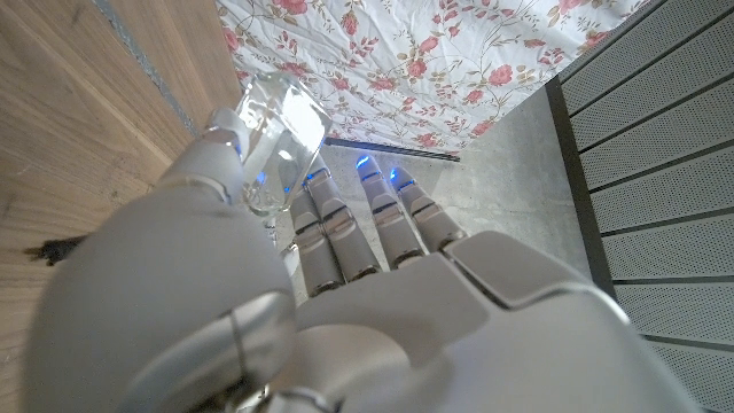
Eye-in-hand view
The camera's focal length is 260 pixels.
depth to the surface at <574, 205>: 132 centimeters
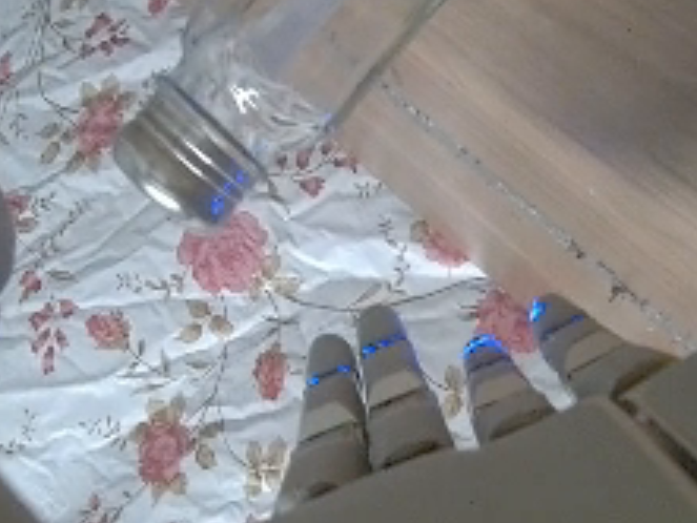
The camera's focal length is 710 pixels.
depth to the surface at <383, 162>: 54 centimeters
